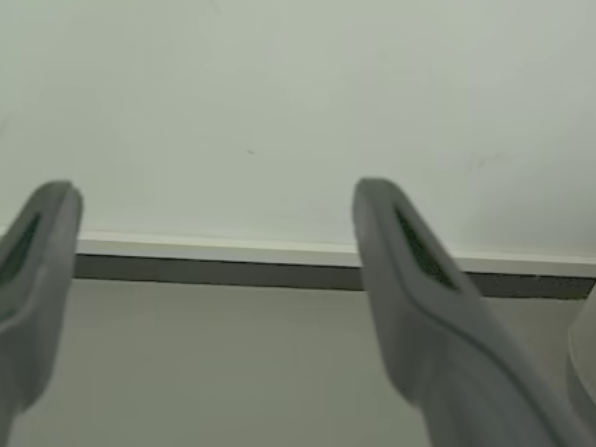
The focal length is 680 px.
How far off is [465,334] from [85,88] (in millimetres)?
658

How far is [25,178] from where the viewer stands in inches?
28.41

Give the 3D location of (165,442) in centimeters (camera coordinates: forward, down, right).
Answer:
(67.7, 21.3, -13.0)

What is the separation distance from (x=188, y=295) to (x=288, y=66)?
315 mm

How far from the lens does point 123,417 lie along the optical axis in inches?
27.02

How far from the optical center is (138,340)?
77.1cm

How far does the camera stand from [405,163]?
822 millimetres

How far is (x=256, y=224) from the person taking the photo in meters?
0.830

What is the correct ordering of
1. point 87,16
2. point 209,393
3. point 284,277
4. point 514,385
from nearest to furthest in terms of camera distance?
point 514,385, point 87,16, point 209,393, point 284,277

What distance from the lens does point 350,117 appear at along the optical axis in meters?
0.768

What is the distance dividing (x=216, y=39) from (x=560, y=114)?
16.48 inches

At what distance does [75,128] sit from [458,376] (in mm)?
682

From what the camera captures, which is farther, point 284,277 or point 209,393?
point 284,277

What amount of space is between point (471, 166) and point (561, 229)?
181mm

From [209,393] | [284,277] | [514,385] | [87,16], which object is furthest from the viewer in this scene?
[284,277]

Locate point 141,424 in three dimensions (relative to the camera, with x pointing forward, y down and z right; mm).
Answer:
(684, 199, -156)

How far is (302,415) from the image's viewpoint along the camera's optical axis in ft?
2.445

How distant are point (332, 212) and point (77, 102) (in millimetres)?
334

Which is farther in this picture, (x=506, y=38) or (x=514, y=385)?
(x=506, y=38)

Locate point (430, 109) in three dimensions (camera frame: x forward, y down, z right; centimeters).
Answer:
(78.4, -13.0, 14.9)

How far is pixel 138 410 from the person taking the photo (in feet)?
2.285

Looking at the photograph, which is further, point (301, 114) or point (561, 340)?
point (561, 340)

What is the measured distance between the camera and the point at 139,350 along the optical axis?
75.8cm
